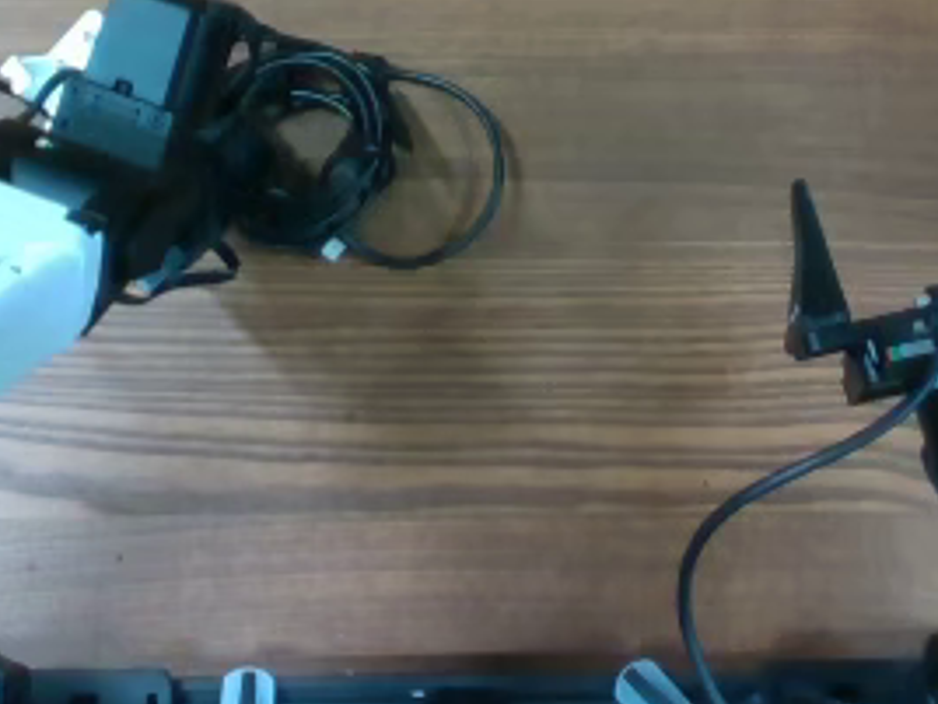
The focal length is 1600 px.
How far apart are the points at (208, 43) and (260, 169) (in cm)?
11.5
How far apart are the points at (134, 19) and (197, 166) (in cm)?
10.4
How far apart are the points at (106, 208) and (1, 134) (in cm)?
6.0
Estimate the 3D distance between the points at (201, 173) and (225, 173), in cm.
3.9
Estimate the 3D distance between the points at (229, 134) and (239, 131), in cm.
0.6
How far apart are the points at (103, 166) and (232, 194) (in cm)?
16.9
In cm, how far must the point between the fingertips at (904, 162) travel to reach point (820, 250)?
6.6
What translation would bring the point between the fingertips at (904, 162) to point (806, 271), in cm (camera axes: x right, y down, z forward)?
-5.4, 4.7, -3.3
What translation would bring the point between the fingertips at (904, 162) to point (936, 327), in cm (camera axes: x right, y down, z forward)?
-0.5, 6.9, -5.8
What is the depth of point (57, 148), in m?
0.631
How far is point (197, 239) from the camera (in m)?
0.796
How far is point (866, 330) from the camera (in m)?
0.684
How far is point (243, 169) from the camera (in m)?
0.790
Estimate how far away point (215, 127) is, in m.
0.791
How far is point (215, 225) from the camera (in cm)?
79.4
